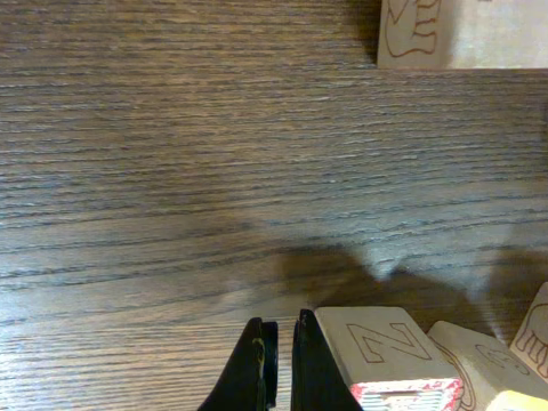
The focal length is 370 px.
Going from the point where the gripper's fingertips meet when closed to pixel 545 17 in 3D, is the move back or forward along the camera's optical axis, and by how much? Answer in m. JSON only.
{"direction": "back", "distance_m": 0.030}

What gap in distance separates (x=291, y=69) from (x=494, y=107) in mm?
59

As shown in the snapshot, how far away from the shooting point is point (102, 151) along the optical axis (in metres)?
0.089

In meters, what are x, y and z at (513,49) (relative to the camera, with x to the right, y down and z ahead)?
(0.043, -0.028, 0.066)

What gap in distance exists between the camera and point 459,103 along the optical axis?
0.330ft

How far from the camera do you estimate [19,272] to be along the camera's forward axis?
9.5cm

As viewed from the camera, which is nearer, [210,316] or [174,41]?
[174,41]

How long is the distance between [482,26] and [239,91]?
52 mm

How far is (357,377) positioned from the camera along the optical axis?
0.087 m

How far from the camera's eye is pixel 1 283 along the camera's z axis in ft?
0.312

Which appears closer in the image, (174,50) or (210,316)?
(174,50)

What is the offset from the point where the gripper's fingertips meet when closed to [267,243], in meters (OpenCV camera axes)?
(0.000, -0.023, 0.009)

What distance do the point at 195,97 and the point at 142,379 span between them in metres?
0.085

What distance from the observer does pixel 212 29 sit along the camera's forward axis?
0.278ft

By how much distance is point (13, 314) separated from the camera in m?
0.098

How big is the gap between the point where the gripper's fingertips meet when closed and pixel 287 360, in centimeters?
2.8

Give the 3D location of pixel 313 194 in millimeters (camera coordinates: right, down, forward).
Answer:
(11, -3, 102)

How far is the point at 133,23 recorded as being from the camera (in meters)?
0.081

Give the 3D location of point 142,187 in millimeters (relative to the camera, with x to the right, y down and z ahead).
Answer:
(-33, -4, 93)

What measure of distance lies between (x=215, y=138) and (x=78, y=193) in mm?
37

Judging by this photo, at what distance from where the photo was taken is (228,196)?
98 millimetres

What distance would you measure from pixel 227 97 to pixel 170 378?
86 millimetres

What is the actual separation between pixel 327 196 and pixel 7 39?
3.26 inches

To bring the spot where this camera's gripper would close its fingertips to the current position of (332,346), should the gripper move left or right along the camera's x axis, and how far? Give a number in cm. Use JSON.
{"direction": "right", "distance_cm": 1.7}
